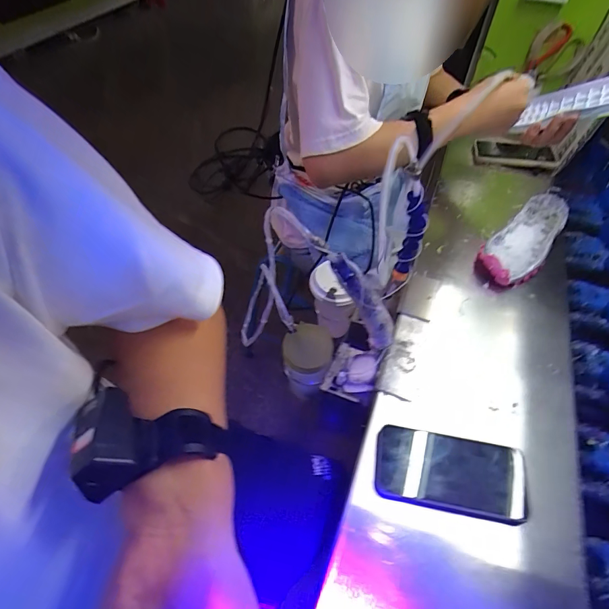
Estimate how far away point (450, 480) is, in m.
0.423
